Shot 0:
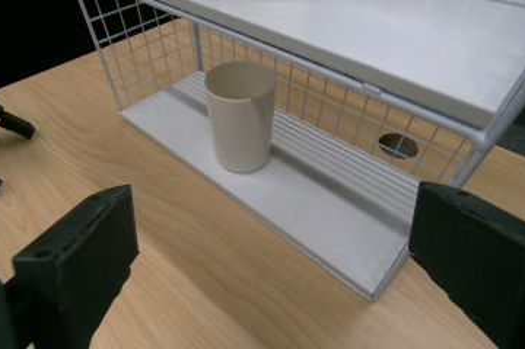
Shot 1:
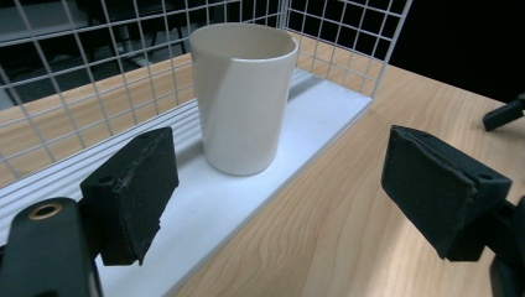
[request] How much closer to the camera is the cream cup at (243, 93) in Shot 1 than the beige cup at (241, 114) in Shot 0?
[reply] 11.9 cm
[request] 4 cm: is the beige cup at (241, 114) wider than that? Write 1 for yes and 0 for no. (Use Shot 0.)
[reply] 1
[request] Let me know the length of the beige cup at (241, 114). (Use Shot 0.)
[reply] approx. 11.7 cm
